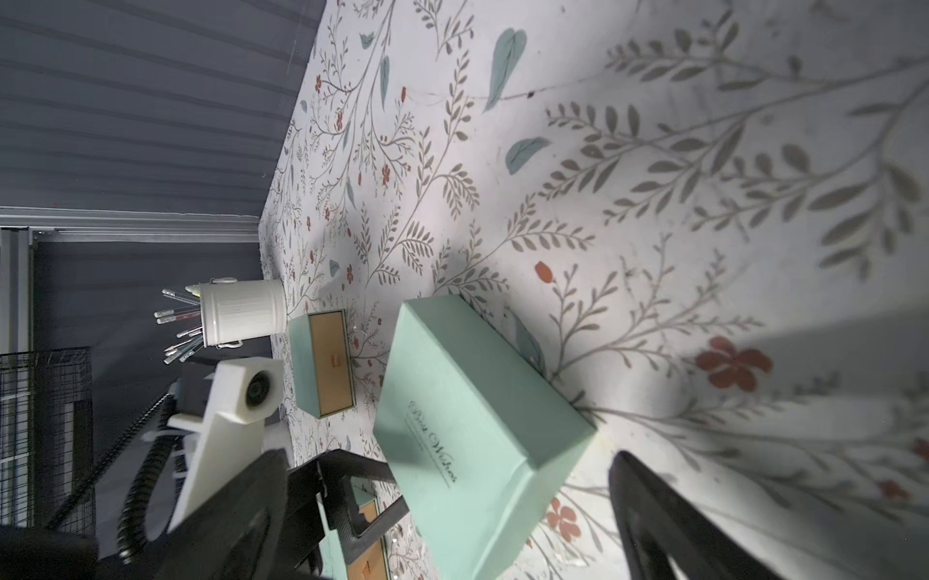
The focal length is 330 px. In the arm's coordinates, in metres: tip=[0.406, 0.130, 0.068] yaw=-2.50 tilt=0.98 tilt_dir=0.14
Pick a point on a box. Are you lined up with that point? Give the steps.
Box: at (482, 438)
Spot straight below the gripper: (509, 443)
Gap right in the image ≈ -0.012 m
Gap up in the image ≈ -0.003 m
Image right, in the arm's axes = (cos(yaw), sin(yaw)) = (cos(-2.50), sin(-2.50)) = (-0.801, -0.598)
Image up, in the arm's axes = (-sin(yaw), cos(yaw)) = (0.598, -0.801)
Move = gap right · image right + gap up · image up = -0.012 · (-0.801, -0.598) + (-0.003) · (0.598, -0.801) = (0.008, 0.010) m
Target = tip + move = (0.406, 0.130) + (0.008, 0.010) = (0.414, 0.140) m
Length of the move = √(0.008² + 0.010²) = 0.013 m
Lined up (within 0.02 m)? 0.013 < 0.02, so yes
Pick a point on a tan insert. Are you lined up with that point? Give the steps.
Tan insert: at (327, 327)
Spot straight below the gripper: (509, 443)
Gap right in the image ≈ -0.250 m
Gap up in the image ≈ -0.002 m
Image right, in the arm's axes = (cos(yaw), sin(yaw)) = (cos(-2.50), sin(-2.50)) = (-0.801, -0.598)
Image up, in the arm's axes = (-sin(yaw), cos(yaw)) = (0.598, -0.801)
Move = gap right · image right + gap up · image up = -0.250 · (-0.801, -0.598) + (-0.002) · (0.598, -0.801) = (0.199, 0.151) m
Target = tip + move = (0.406, 0.130) + (0.199, 0.151) = (0.605, 0.281) m
Length of the move = √(0.199² + 0.151²) = 0.250 m
Lined up (within 0.02 m)? 0.250 ≥ 0.02, so no
